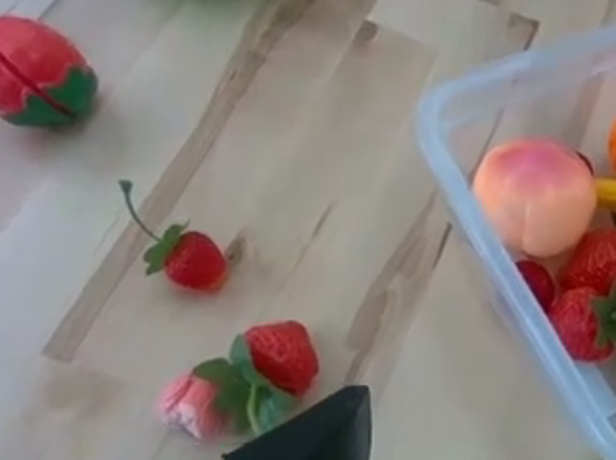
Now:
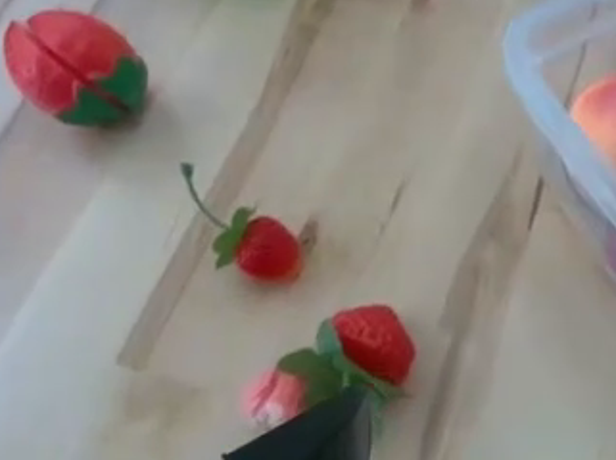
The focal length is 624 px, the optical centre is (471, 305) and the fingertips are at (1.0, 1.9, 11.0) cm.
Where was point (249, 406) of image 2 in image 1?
[164, 405]
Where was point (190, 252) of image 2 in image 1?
[123, 256]
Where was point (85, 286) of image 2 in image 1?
[17, 279]
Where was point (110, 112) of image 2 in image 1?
[56, 117]
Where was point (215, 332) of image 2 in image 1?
[139, 333]
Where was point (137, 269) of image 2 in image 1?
[69, 267]
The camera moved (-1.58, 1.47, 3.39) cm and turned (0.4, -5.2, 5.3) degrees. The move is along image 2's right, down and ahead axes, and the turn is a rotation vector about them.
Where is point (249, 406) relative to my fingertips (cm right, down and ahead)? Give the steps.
In image 1: (164, 405)
Lens distortion: small
Corrected for the turn = (164, 405) rotated by (-0.4, 5.2, -5.3) degrees = (241, 430)
Shift in y = 430 − 406 = 24 px
Pixels from centre = 430 − 305 = 125 px
Depth = (focal length × move down − pixels from centre × move ahead) / shift = (624 × 1.47 − 125 × 3.39) / 24 = (917.28 − 423.75) / 24 = 493.53 / 24 = 20.6 cm
Right of the camera = (x − centre x) × depth / focal length = (249 − 471) × 20.6 / 624 = -7.3 cm
Down from the camera = (y − centre y) × depth / focal length = (406 − 305) × 20.6 / 624 = 3.3 cm
Offset = (right, down, depth) − fingertips = (-7.3, 3.3, 20.6) − (1.0, 1.9, 11.0) = (-8.3, 1.4, 9.6) cm
Is that point where the fingertips would close? no
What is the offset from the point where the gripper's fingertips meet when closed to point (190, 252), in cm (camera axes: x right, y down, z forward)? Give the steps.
In image 1: (123, 256)
Lens distortion: small
Corrected for the turn = (123, 256) rotated by (-0.4, 5.2, -5.3) degrees = (191, 291)
Shift in y = 291 − 252 = 39 px
Pixels from centre = 291 − 305 = -14 px
Depth = (focal length × move down − pixels from centre × move ahead) / shift = (624 × 1.47 − (-14) × 3.39) / 39 = (917.28 − (-47.46)) / 39 = 964.74 / 39 = 24.7 cm
Right of the camera = (x − centre x) × depth / focal length = (190 − 471) × 24.7 / 624 = -11.1 cm
Down from the camera = (y − centre y) × depth / focal length = (252 − 305) × 24.7 / 624 = -2.1 cm
Offset = (right, down, depth) − fingertips = (-11.1, -2.1, 24.7) − (1.0, 1.9, 11.0) = (-12.1, -4.0, 13.7) cm
Is that point where the fingertips would close? no
